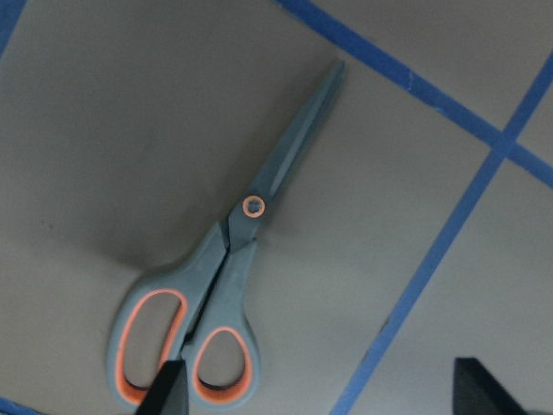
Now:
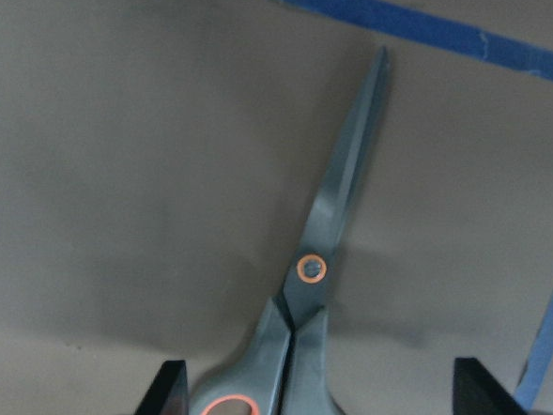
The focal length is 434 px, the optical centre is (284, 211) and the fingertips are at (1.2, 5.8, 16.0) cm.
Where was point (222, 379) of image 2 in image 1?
[164, 275]
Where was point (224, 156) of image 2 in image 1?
[209, 106]
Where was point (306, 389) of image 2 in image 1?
[227, 296]
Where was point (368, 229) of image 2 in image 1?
[302, 190]
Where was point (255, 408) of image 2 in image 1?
[185, 303]
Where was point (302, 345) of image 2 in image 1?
[233, 262]
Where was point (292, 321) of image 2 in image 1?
[229, 243]
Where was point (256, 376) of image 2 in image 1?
[192, 279]
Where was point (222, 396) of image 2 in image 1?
[161, 288]
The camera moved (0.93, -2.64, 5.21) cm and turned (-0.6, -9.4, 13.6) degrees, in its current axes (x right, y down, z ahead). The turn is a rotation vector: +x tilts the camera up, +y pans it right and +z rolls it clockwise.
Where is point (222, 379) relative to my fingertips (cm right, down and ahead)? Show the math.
Match in image 1: (164, 275)
Lens distortion: small
Corrected for the turn = (164, 275) rotated by (0.6, 9.4, -13.6) degrees = (255, 286)
Shift in y = 286 - 379 = -93 px
Pixels from centre = 286 - 211 = 75 px
Depth = (focal length * move down - pixels from centre * move ahead) / shift = (434 * (-2.64) - 75 * 5.21) / (-93) = (-1145.76 - 390.75) / (-93) = -1536.51 / (-93) = 16.5 cm
Right of the camera = (x - centre x) * depth / focal length = (222 - 284) * 16.5 / 434 = -2.4 cm
Down from the camera = (y - centre y) * depth / focal length = (379 - 211) * 16.5 / 434 = 6.4 cm
From the fingertips = (right, down, depth) - fingertips = (-2.4, 6.4, 16.5) - (1.2, 5.8, 16.0) = (-3.6, 0.6, 0.5) cm
Between the fingers? maybe
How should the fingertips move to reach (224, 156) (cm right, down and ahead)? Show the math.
Match in image 1: (209, 106)
Lens distortion: small
Corrected for the turn = (209, 106) rotated by (0.6, 9.4, -13.6) degrees = (258, 115)
Shift in y = 115 - 156 = -41 px
Pixels from centre = 115 - 211 = -96 px
Depth = (focal length * move down - pixels from centre * move ahead) / shift = (434 * (-2.64) - (-96) * 5.21) / (-41) = (-1145.76 - (-500.16)) / (-41) = -645.6 / (-41) = 15.7 cm
Right of the camera = (x - centre x) * depth / focal length = (224 - 284) * 15.7 / 434 = -2.2 cm
Down from the camera = (y - centre y) * depth / focal length = (156 - 211) * 15.7 / 434 = -2.0 cm
From the fingertips = (right, down, depth) - fingertips = (-2.2, -2.0, 15.7) - (1.2, 5.8, 16.0) = (-3.4, -7.8, -0.3) cm
Between the fingers? no
